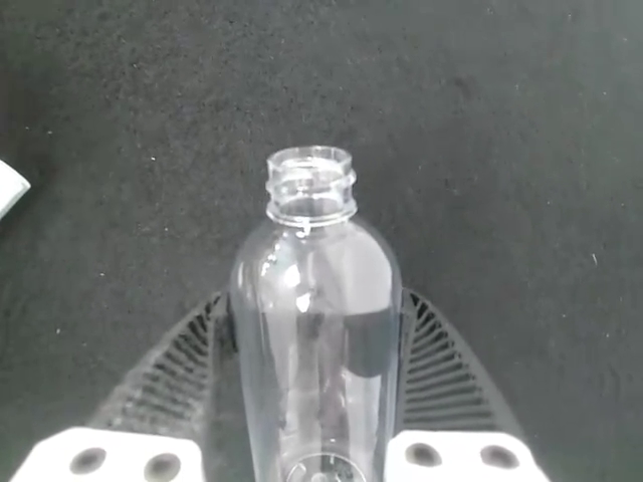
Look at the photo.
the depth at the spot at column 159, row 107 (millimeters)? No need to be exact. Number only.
192
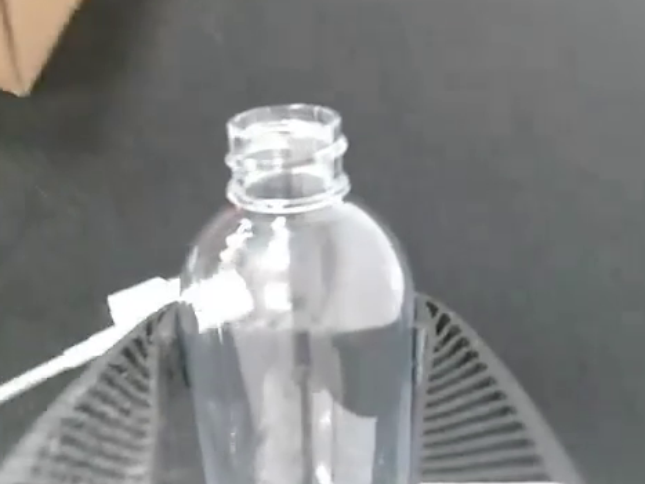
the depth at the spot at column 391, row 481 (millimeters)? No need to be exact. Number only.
122
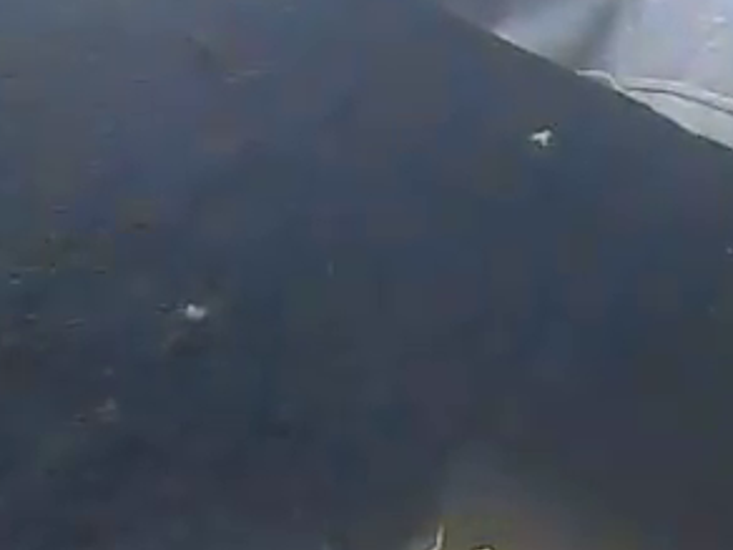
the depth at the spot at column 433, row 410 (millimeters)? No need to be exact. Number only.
282
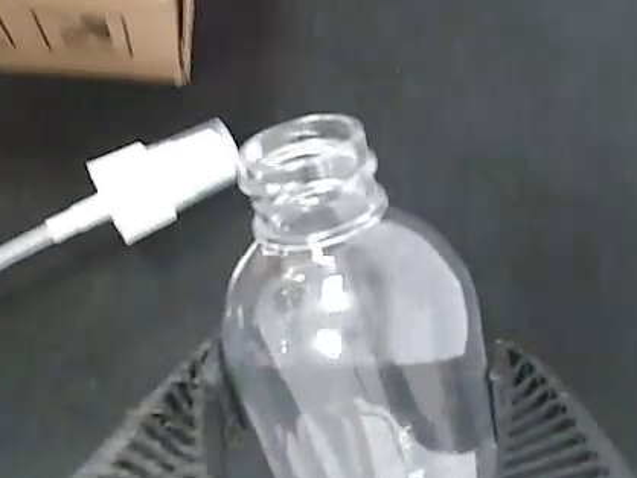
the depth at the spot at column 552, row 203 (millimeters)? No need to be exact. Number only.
243
